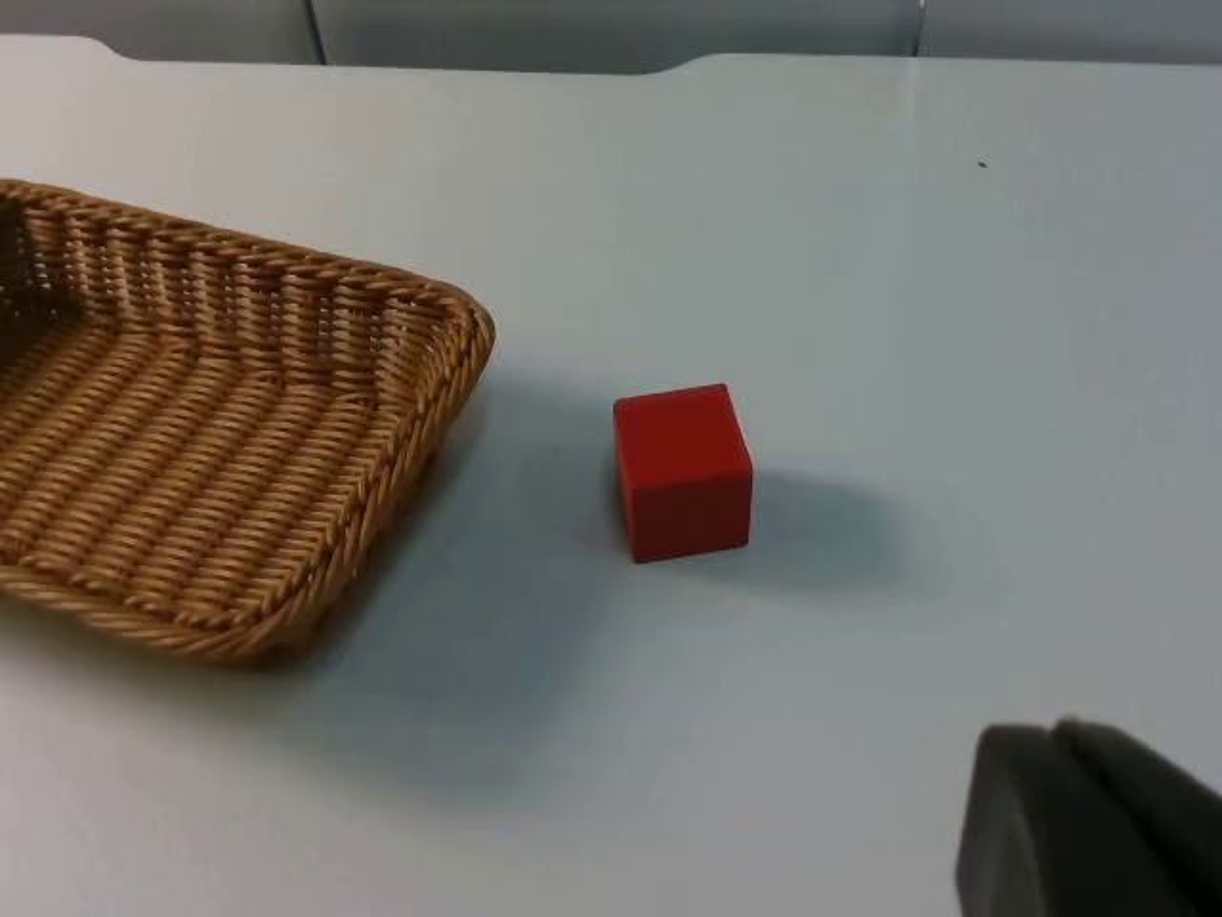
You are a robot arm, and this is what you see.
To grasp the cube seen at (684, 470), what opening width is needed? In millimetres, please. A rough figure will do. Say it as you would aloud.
Fifty-five millimetres.
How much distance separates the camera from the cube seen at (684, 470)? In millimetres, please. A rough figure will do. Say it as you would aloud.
Four hundred sixty millimetres.
